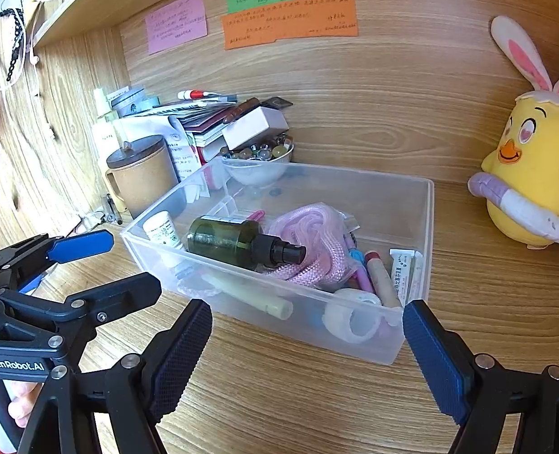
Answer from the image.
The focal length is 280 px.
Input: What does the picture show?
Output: Black robot grippers are near a clear bin of assorted items on a wooden desk, with a mug, a bowl, papers and a yellow chick toy with bunny ears around it.
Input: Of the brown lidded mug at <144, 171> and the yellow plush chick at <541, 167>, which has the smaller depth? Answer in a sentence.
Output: Looking at the brown lidded mug at <144, 171> and the yellow plush chick at <541, 167>, the camera sits closer to the yellow plush chick.
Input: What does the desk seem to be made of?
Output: It seems to be made of wood or a wood-look laminate.
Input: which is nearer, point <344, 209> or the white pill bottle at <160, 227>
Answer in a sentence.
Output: Between point <344, 209> and the white pill bottle at <160, 227>, the one more in the foreground is the white pill bottle at <160, 227>.
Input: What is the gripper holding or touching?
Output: Possibly the clear bin's edge
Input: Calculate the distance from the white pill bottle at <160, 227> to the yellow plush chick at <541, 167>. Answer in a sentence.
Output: The Euclidean distance from the white pill bottle at <160, 227> to the yellow plush chick at <541, 167> measures 36.2 centimetres.
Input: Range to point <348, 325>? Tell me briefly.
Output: The camera sees point <348, 325> at a depth of 15.9 centimetres.
